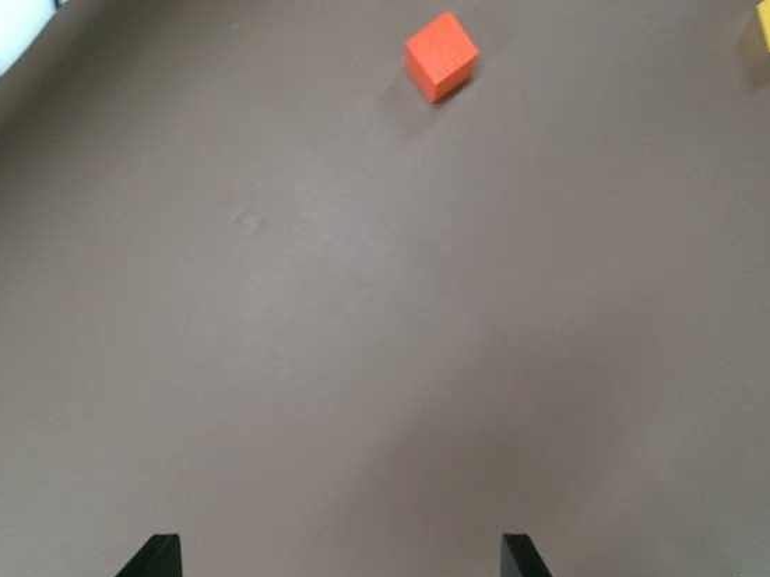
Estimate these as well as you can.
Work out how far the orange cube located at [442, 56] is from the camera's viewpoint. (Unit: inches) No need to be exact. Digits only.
20
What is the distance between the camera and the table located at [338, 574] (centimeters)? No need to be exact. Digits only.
58
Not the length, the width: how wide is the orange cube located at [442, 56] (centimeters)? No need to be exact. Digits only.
6
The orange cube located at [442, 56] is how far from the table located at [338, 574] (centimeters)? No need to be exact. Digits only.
53
